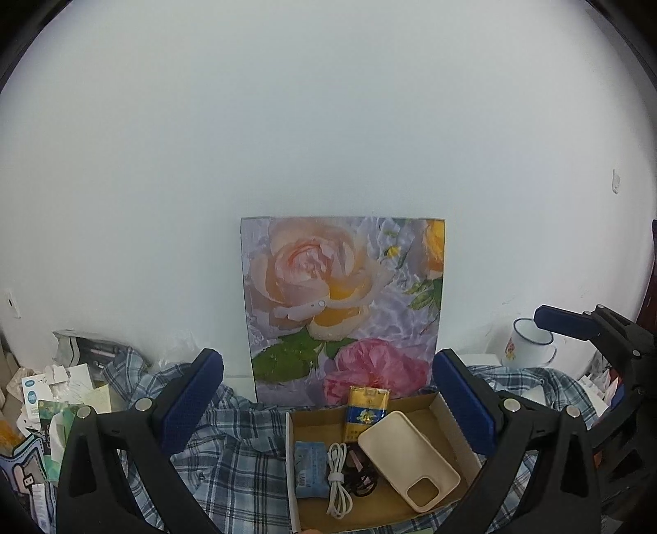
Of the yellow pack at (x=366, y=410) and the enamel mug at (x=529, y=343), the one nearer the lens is the yellow pack.
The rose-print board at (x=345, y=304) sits 35.3 centimeters from the camera.
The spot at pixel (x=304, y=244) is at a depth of 33.6 centimeters.
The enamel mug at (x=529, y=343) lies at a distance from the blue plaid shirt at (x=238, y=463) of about 54.4 centimeters.
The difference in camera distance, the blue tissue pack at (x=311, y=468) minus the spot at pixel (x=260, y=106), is -3.7 centimeters.
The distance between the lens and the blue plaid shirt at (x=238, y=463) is 25.5 centimeters.
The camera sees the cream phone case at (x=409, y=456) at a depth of 25.2 centimeters.
